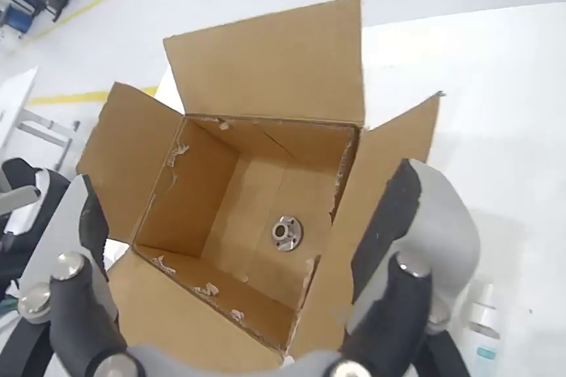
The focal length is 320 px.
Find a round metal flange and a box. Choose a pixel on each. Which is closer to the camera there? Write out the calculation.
Round metal flange: pixel (286, 233), depth ≈ 47.3 cm
Box: pixel (190, 175), depth ≈ 52.8 cm
Compare the depths: 47.3 < 52.8
Closer to the camera: round metal flange
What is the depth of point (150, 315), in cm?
36.2
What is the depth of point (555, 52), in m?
0.359
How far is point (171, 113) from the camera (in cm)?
48.5
